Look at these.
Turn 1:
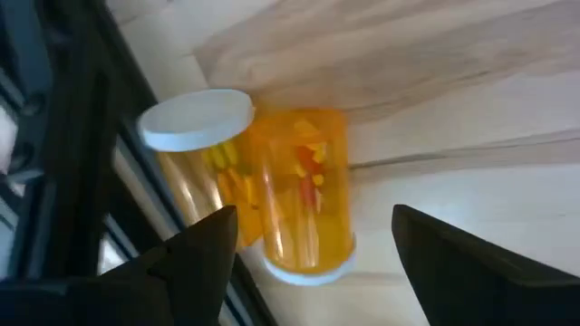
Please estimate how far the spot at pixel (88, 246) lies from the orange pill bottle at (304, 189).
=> 86 millimetres.
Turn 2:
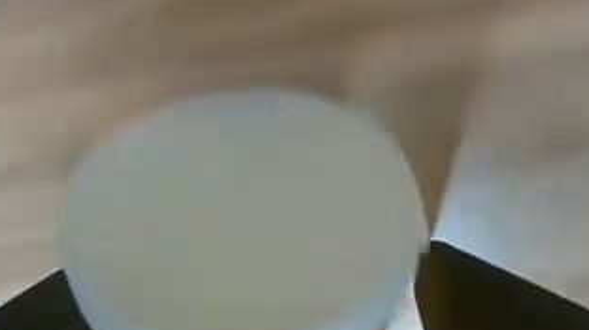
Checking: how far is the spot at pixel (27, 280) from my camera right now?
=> 136 millimetres.
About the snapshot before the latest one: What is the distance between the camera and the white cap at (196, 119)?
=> 123 millimetres.
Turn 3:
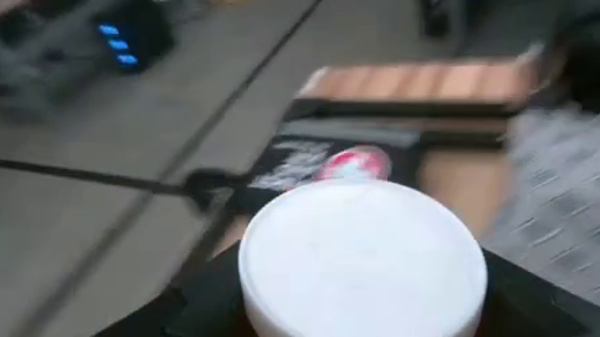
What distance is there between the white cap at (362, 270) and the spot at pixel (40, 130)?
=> 3408 millimetres.
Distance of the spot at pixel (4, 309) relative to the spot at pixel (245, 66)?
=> 1788 millimetres.
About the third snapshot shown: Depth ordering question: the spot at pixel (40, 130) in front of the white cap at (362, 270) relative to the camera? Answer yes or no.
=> No.
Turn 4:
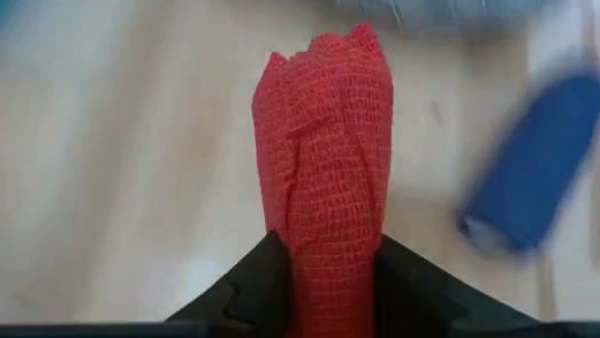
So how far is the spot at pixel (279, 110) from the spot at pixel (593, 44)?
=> 263 millimetres.
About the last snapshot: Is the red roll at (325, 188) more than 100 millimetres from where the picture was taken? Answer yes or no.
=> No.
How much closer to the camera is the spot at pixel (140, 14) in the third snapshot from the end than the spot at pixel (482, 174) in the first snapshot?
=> 44 millimetres.
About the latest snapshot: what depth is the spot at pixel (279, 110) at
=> 92 millimetres.
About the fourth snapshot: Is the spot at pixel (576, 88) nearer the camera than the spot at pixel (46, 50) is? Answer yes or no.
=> Yes.
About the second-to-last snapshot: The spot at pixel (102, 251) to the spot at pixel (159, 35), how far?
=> 2084 millimetres.
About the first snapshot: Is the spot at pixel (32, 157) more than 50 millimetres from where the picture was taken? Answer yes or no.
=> Yes.
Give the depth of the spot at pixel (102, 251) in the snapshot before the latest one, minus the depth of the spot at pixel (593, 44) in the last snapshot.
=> 1625 millimetres.
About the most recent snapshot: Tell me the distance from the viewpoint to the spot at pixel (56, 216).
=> 201 millimetres.
